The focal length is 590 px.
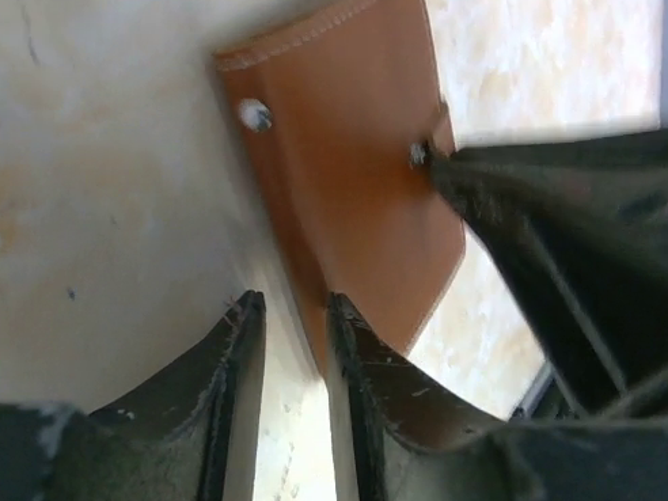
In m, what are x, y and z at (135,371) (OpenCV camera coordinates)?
(-0.044, 0.027, 0.128)

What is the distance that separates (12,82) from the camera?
3.85 inches

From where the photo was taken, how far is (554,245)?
5.57 inches

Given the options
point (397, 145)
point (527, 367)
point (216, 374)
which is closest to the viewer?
point (216, 374)

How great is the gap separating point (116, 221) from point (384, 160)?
8.1cm

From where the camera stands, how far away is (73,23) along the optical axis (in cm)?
10.5

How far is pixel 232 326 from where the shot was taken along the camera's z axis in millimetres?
117

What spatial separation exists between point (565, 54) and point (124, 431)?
312 millimetres

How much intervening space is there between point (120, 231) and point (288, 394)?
75 mm

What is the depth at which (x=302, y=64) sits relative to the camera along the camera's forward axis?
0.451 feet

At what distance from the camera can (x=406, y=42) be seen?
6.66 inches

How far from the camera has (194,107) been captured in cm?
13.0

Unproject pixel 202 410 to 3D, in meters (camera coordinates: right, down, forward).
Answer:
(-0.017, 0.021, 0.077)

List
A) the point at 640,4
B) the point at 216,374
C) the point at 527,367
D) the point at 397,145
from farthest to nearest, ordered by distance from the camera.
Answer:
1. the point at 640,4
2. the point at 527,367
3. the point at 397,145
4. the point at 216,374

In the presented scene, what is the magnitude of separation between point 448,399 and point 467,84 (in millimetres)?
175

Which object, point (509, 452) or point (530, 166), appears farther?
point (530, 166)

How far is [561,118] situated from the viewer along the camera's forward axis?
12.66 inches

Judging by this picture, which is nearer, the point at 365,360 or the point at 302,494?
the point at 365,360

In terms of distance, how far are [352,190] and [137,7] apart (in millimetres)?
72

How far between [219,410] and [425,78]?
128 millimetres

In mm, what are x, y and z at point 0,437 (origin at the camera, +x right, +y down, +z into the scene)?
(-19, 11, 32)

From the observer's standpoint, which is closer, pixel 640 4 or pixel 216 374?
pixel 216 374

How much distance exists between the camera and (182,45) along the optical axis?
0.410 ft
